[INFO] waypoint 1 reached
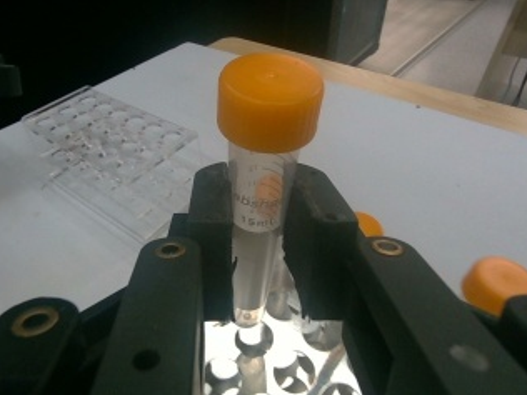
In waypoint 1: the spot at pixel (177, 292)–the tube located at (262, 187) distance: 2.9 centimeters
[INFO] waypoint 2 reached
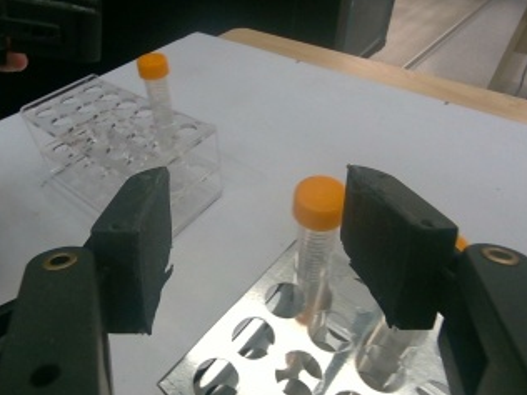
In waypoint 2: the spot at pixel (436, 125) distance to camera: 40.1 centimeters
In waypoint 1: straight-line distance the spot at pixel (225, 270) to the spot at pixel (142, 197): 23.8 centimeters
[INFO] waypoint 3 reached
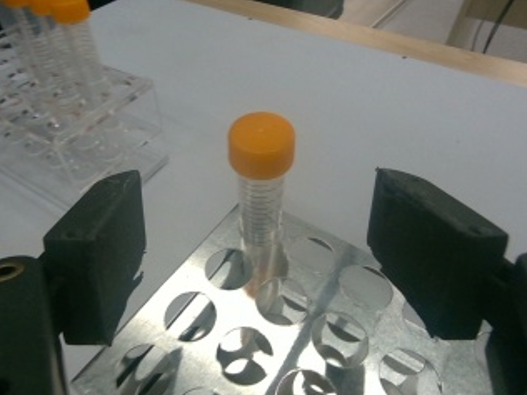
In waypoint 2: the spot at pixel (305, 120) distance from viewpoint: 40.7 centimeters
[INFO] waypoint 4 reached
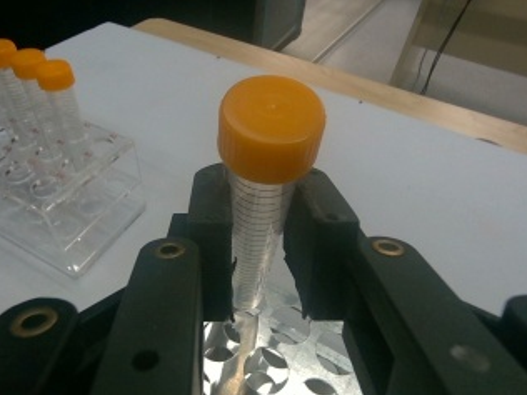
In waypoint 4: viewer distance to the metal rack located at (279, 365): 15.2 centimeters
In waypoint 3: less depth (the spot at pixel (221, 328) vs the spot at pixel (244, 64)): the spot at pixel (221, 328)
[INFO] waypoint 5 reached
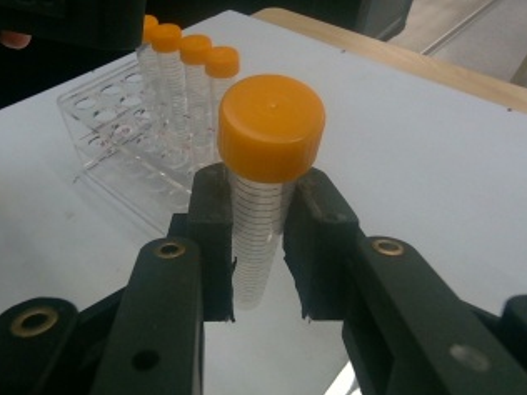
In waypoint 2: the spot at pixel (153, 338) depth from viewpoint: 22.7 centimeters
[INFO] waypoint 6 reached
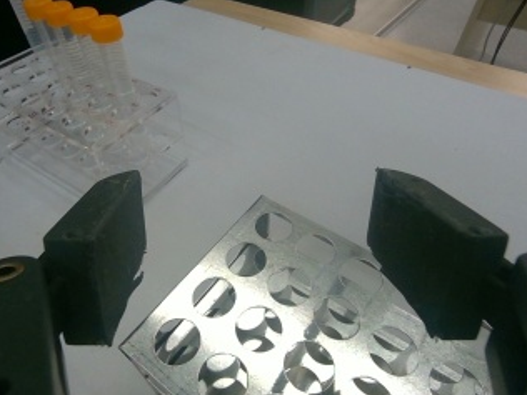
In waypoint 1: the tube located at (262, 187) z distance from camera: 7.8 centimeters
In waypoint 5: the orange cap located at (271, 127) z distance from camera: 6.8 centimeters
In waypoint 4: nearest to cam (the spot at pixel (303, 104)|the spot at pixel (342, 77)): the spot at pixel (303, 104)
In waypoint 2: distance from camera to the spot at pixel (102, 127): 27.8 centimeters
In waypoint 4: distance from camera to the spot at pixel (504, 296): 27.9 centimeters
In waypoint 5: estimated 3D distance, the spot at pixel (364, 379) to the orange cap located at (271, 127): 5.4 centimeters
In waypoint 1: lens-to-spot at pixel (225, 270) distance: 7.8 centimeters
